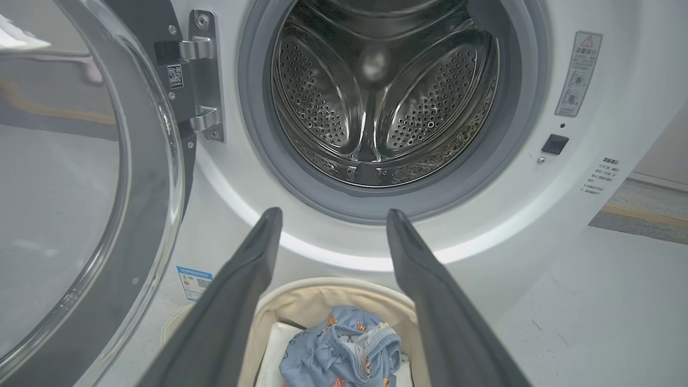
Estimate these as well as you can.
Measured from the camera, the surface at <425, 185> is 391mm away.
Relative to the camera, the surface at <625, 363> sits at a depth of 608mm.
The depth of the surface at <573, 24> is 231mm.
Looking at the surface at <457, 70> and the surface at <267, 166>, what sits nearer the lens is the surface at <267, 166>.
The surface at <514, 47> appears at a camera distance of 249mm.
The direct distance between the surface at <380, 239> and the surface at <267, 166> works out to 204mm.
